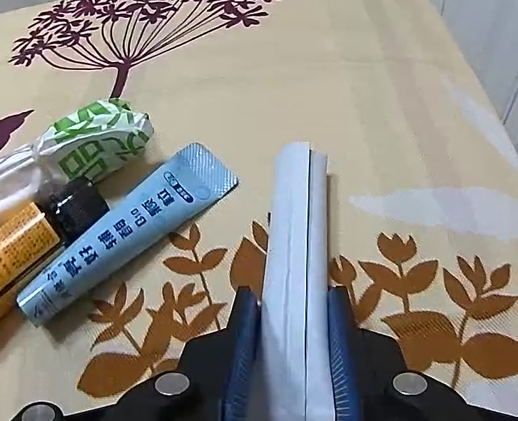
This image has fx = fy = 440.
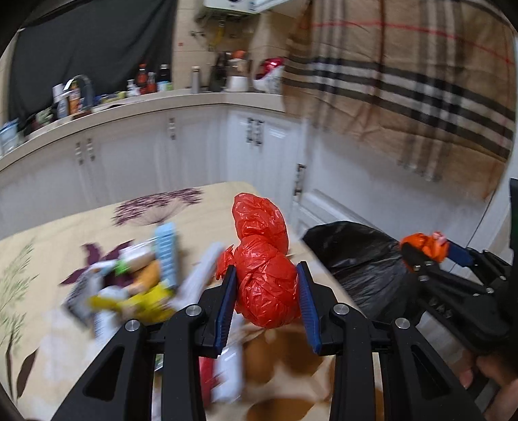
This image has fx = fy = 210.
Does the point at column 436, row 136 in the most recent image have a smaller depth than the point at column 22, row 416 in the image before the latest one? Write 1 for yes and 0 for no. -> 0
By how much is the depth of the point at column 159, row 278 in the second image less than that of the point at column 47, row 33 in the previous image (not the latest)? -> 49 mm
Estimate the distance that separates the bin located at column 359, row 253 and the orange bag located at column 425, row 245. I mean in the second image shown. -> 306 mm
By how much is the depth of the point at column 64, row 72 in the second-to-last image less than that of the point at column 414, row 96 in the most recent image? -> 59 mm
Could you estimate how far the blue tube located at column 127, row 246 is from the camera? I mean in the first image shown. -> 134 mm
